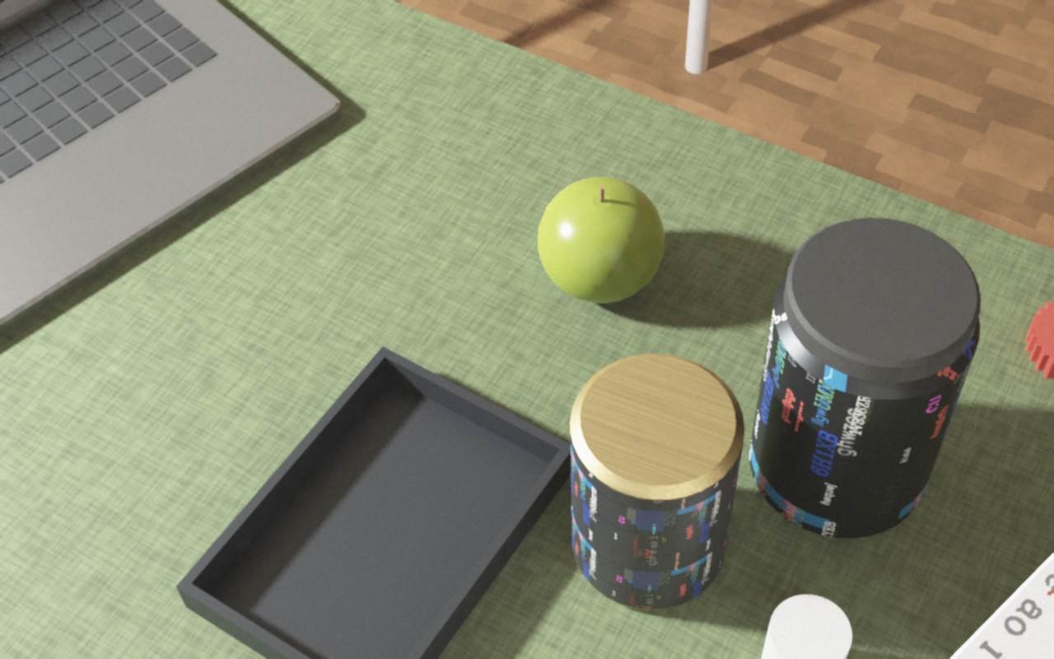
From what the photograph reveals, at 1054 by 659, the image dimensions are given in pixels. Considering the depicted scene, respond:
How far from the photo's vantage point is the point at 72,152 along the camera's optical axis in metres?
0.859

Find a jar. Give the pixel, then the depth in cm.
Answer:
(862,375), 59.7 cm

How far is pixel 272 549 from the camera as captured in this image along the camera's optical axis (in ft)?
2.315

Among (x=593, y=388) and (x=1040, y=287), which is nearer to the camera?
(x=593, y=388)

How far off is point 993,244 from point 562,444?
28.0 cm

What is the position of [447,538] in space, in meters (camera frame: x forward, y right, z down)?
(0.706, -0.039, 0.101)

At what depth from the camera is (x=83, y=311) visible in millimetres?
802

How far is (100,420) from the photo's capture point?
75.8 cm

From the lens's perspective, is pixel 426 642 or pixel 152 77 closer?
pixel 426 642

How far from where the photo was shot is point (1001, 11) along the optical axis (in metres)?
1.920

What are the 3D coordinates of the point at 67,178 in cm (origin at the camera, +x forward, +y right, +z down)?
(84.7, -26.8, -8.8)

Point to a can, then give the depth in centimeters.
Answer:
(653, 479), 59.9 centimeters

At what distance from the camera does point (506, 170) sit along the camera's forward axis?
0.856m

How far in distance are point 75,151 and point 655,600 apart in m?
0.442

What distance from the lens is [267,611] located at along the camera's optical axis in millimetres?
686

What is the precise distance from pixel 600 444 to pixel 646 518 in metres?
0.037

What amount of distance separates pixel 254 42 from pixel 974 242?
1.484 feet

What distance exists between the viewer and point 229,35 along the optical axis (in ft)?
3.007

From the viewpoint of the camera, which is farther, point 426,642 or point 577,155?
point 577,155
